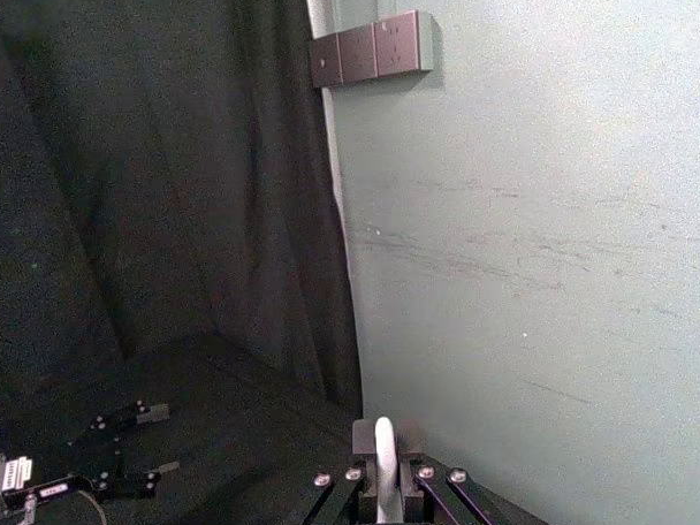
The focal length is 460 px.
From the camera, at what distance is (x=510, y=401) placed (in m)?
0.837

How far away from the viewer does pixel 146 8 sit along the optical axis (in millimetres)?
790

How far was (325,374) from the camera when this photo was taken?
1.108 metres

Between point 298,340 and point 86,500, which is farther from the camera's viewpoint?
point 298,340

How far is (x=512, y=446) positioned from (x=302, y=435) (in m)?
0.459

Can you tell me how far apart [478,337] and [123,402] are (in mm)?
639

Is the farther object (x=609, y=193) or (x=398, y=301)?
(x=398, y=301)

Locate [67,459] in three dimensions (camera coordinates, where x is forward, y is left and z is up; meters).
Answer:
(0.454, 0.284, -0.199)

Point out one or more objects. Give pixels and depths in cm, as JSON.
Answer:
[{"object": "handle", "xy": [385, 442], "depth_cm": 14.7}]

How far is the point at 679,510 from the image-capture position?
26.55 inches

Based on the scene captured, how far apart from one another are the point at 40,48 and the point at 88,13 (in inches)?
3.81

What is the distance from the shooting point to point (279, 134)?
93.2cm

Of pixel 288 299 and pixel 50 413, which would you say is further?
pixel 288 299

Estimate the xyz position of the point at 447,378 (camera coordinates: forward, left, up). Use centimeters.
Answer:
(93.6, -20.2, -24.0)

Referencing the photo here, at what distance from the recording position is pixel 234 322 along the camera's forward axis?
1.024m

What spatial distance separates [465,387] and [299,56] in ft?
2.415

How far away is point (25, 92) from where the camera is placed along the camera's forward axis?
0.725 meters

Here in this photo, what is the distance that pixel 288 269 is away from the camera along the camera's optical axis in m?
1.025
